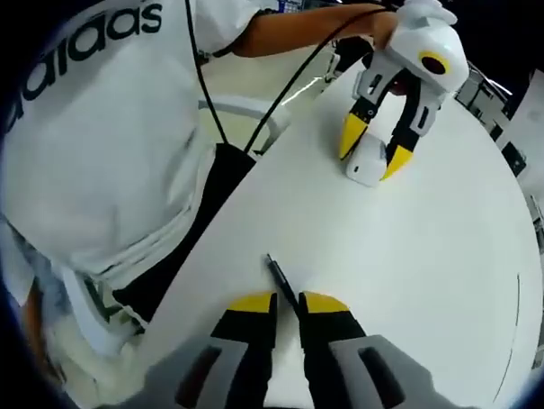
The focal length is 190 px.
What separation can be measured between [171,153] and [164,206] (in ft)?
0.255

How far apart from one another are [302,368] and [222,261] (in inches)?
3.92

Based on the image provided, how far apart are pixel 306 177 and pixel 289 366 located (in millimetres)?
167

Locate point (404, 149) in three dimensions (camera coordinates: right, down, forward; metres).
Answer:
(0.137, -0.060, 0.158)

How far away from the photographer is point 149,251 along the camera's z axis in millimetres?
244

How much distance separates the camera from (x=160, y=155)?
22.1 centimetres

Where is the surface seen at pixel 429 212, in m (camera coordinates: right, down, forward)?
(0.190, 0.007, 0.172)

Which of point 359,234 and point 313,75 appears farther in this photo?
point 313,75

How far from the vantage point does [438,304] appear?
113 millimetres

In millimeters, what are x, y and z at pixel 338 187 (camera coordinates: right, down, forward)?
(66, -17, 180)

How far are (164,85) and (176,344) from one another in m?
0.288

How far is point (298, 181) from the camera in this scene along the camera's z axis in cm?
18.1

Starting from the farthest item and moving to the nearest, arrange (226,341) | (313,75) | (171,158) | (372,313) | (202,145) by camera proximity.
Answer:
(313,75) → (202,145) → (171,158) → (372,313) → (226,341)

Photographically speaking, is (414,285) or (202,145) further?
(202,145)

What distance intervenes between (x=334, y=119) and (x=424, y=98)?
0.468 feet

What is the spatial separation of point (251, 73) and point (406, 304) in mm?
2428

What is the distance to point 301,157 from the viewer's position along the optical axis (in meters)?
0.200

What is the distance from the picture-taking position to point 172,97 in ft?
0.702

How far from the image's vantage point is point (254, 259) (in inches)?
5.45

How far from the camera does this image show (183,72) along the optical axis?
0.214 m

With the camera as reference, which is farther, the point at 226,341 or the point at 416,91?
the point at 416,91

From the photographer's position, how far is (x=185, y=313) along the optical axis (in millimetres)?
112

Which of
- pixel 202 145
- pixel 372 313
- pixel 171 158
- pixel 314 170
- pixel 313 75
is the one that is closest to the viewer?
pixel 372 313
